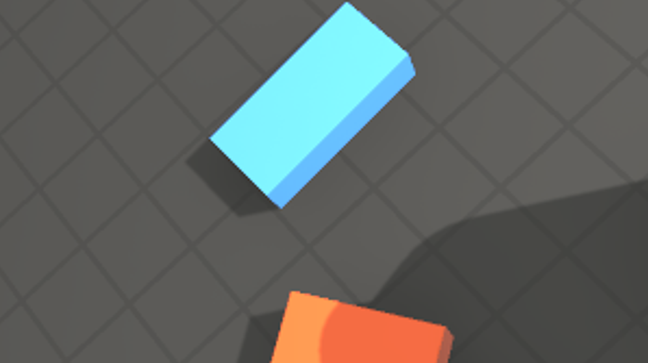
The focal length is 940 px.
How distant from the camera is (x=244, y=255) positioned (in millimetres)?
299

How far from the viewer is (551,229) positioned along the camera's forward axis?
0.277 metres

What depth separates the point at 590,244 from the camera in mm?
273

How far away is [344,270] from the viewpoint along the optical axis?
0.947 feet

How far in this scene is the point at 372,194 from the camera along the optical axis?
0.294 meters

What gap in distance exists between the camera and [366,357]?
0.259 m

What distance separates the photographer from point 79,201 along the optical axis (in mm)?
320

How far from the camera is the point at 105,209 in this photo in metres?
0.316

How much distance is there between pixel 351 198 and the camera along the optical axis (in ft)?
0.970
